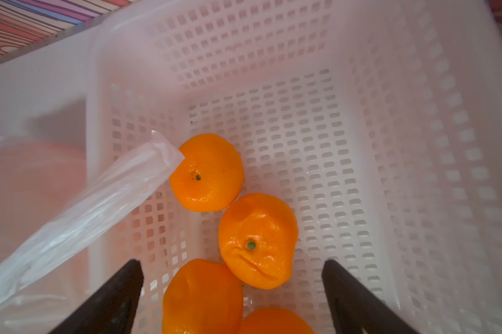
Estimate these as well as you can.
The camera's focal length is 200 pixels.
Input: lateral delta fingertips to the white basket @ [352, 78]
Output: It comes to 12.4cm right.
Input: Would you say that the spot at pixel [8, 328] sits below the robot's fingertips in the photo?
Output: Yes.
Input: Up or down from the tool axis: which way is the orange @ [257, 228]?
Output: You'd move down.
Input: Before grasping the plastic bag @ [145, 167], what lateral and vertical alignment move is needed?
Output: Just 5.0cm left and 3.1cm up.
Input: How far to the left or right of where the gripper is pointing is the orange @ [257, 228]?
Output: It's 2.1cm right.
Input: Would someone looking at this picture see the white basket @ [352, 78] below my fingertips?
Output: No.
